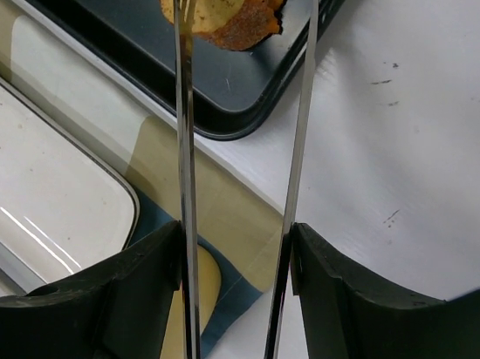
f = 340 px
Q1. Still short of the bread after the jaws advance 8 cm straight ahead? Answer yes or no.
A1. yes

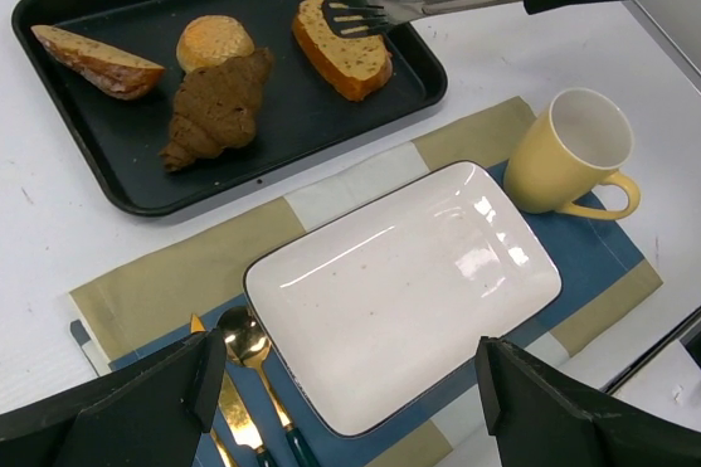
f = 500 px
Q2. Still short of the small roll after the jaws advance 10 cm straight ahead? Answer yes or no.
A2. yes

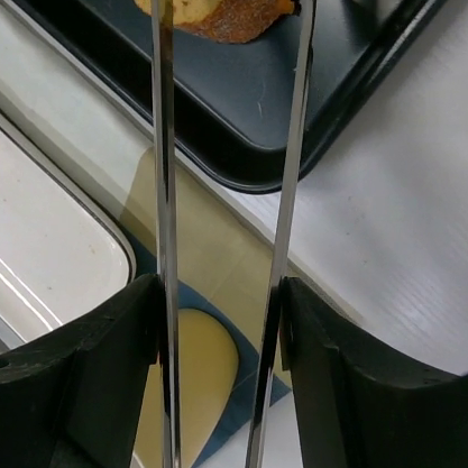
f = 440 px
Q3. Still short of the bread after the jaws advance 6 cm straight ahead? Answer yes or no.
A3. yes

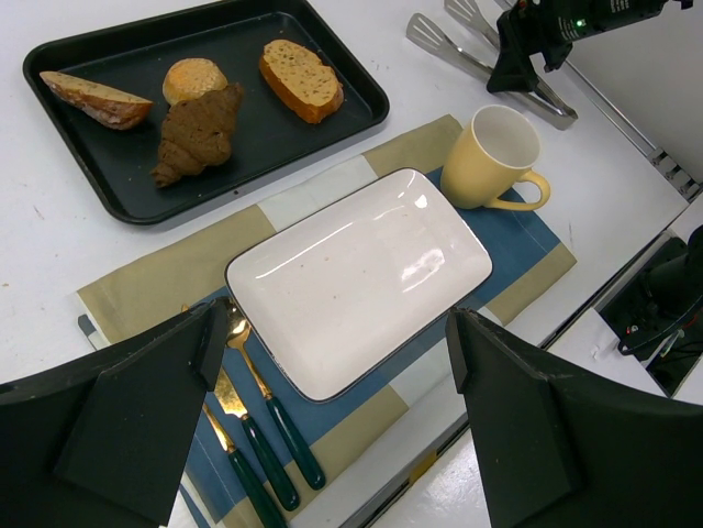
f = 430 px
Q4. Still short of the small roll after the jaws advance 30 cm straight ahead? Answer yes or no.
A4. yes

